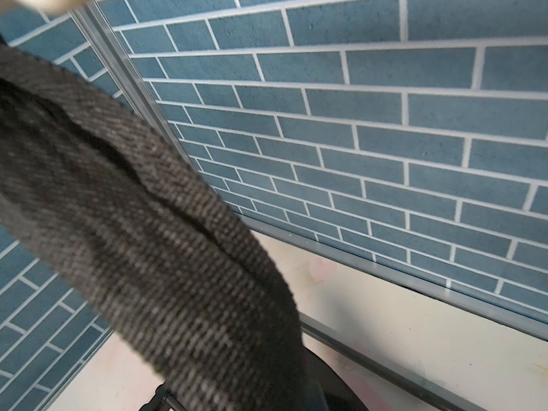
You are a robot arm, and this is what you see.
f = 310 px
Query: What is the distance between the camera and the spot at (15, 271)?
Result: Roughly 522 millimeters from the viewpoint.
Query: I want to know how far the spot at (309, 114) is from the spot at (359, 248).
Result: They're about 254 millimeters apart.
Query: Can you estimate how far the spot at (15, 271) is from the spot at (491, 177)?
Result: ~688 millimeters
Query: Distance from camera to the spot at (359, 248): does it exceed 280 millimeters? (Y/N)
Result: Y
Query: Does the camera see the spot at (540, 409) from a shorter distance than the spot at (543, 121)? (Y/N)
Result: N
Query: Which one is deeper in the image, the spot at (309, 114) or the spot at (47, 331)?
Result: The more distant is the spot at (47, 331).
